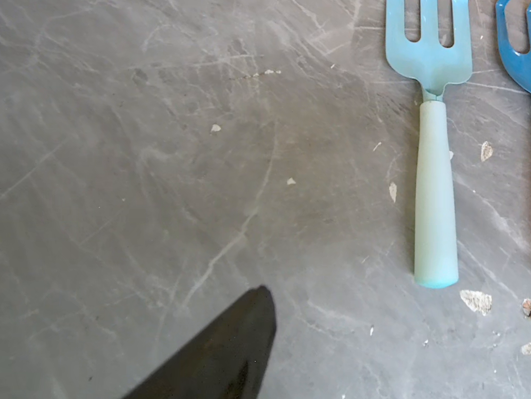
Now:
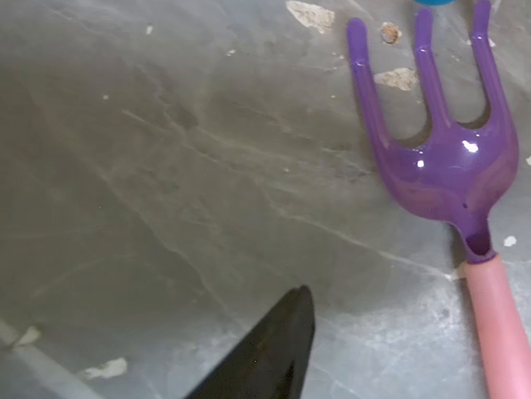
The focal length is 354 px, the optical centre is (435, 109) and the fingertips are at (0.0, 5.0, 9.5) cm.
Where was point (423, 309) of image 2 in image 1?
out of view
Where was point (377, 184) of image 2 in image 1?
out of view
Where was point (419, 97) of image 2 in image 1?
out of view
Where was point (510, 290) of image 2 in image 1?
out of view
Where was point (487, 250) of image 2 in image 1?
out of view
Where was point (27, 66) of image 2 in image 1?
[292, 377]
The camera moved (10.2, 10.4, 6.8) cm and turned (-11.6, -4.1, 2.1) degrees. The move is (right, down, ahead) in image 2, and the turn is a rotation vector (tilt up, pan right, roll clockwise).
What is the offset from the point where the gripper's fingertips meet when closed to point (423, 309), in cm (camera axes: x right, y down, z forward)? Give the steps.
Match in image 1: out of view, so can't triangulate
Depth by eye ≈ 16.2 cm
Right of the camera ≈ -0.5 cm
Down from the camera ≈ 8.5 cm
Offset = (right, down, depth) - fingertips = (-0.5, 8.5, 16.2) - (0.0, 5.0, 9.5) = (-0.5, 3.5, 6.7) cm
If I closed now, would that point be between the fingertips? no
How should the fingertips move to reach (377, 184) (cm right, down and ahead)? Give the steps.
Match in image 1: out of view, so can't triangulate
Depth by eye ≈ 16.3 cm
Right of the camera ≈ -2.7 cm
Down from the camera ≈ 3.2 cm
Offset = (right, down, depth) - fingertips = (-2.7, 3.2, 16.3) - (0.0, 5.0, 9.5) = (-2.7, -1.8, 6.8) cm
If I closed now, would that point be between the fingertips? no
